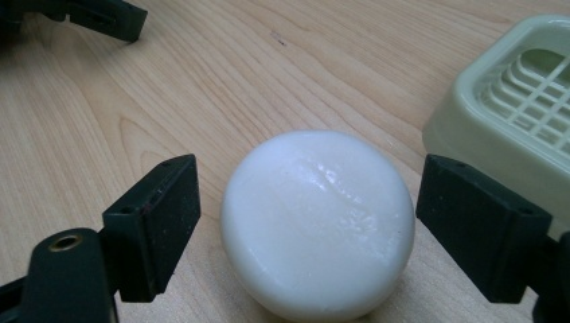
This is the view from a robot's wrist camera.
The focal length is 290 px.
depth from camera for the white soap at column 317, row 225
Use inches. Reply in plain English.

Along the camera's viewing axis, the white soap at column 317, row 225 is 3.5 inches out.

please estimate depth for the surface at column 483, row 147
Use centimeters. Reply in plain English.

Along the camera's viewing axis, the surface at column 483, row 147 is 11.3 centimeters out.

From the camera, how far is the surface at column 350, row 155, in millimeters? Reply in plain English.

Relative to the camera, the surface at column 350, row 155 sits at a depth of 100 millimeters.

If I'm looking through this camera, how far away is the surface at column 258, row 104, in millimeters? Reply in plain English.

In camera coordinates, the surface at column 258, row 104 has a depth of 164 millimeters.

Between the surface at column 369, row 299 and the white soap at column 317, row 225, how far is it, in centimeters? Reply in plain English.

Measured point to point, the white soap at column 317, row 225 and the surface at column 369, row 299 are 2.5 centimeters apart.

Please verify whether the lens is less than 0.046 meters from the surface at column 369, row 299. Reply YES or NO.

NO

